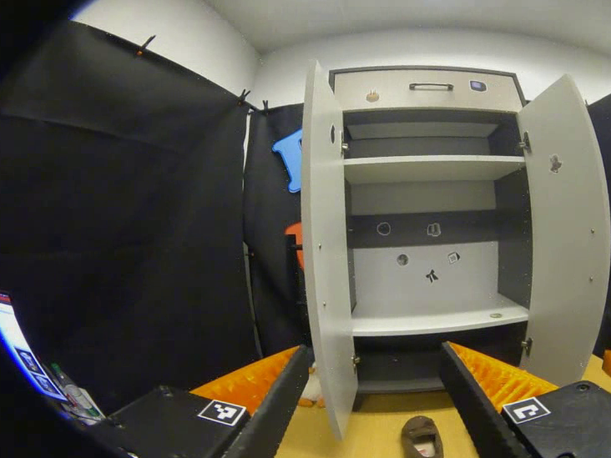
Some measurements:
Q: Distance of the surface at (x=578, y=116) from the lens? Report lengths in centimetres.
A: The surface at (x=578, y=116) sits about 23.2 cm away.
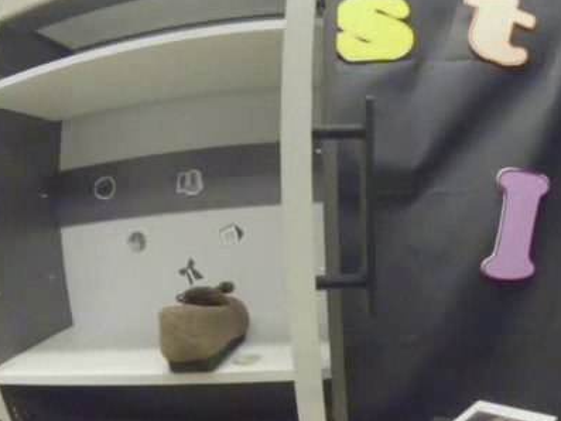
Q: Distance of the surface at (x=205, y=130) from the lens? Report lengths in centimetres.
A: The surface at (x=205, y=130) sits about 82.0 cm away.
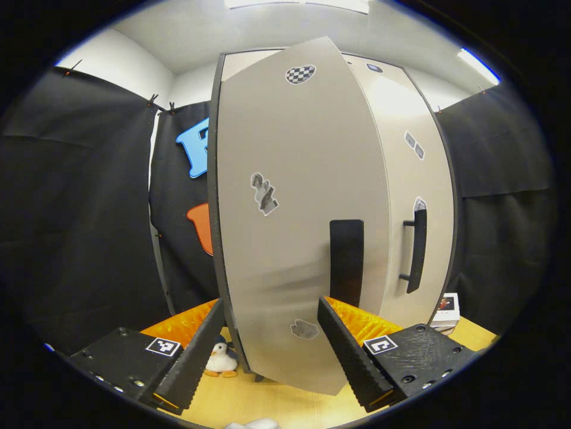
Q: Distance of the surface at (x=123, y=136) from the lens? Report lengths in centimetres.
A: The surface at (x=123, y=136) sits about 59.8 cm away.
